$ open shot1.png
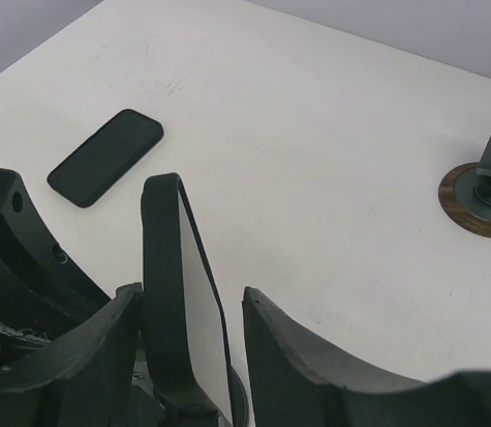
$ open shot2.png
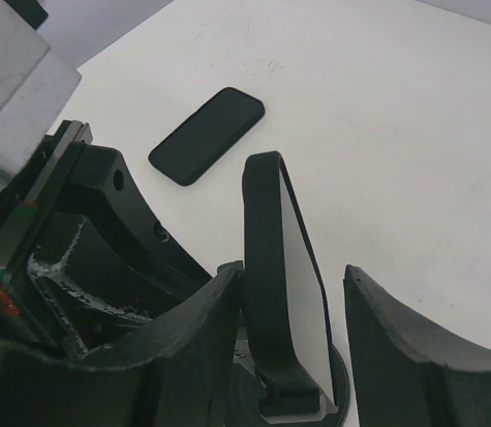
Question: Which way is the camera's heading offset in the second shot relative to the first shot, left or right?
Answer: left

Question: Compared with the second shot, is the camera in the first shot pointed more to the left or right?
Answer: right

